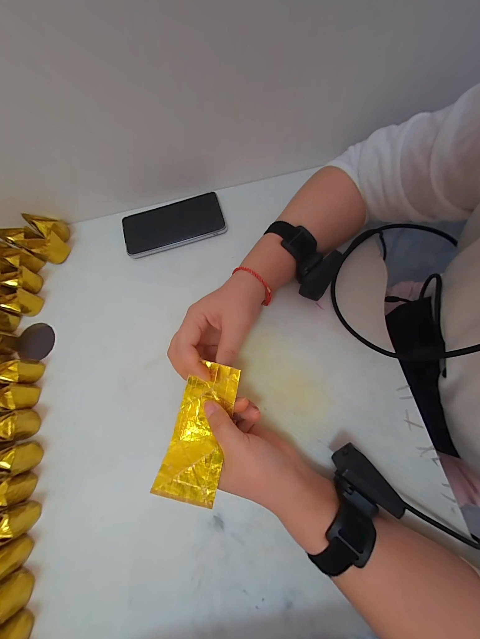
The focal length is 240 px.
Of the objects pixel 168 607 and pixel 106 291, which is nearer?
pixel 168 607

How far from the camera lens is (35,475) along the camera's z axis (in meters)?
0.304

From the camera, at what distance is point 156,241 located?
386 millimetres

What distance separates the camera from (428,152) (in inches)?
9.42

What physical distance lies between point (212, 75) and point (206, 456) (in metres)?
0.364

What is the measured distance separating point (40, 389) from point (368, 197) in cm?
50.5

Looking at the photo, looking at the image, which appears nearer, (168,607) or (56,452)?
(168,607)

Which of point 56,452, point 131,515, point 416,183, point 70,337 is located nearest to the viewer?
point 416,183

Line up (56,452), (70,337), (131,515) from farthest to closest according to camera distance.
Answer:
(70,337)
(56,452)
(131,515)

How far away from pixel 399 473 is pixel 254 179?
465 mm

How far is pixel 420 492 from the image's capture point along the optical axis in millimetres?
272

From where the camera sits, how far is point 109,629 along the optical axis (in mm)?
254

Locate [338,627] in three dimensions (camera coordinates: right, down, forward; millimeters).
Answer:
(102, 318, 246)

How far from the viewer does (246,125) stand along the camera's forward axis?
30.1cm

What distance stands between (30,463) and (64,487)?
0.168 ft

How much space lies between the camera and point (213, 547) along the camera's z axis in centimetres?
27.3

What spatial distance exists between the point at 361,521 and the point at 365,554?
0.073ft

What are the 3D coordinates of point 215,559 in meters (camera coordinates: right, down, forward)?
(-0.028, 0.272, 0.270)

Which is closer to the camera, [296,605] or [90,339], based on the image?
[296,605]

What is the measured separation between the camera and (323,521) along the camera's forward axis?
0.219m

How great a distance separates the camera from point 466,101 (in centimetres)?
20.9

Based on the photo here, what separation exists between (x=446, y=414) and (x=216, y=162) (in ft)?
1.505

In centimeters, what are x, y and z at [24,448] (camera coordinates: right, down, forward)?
(-26.6, 15.9, 29.4)
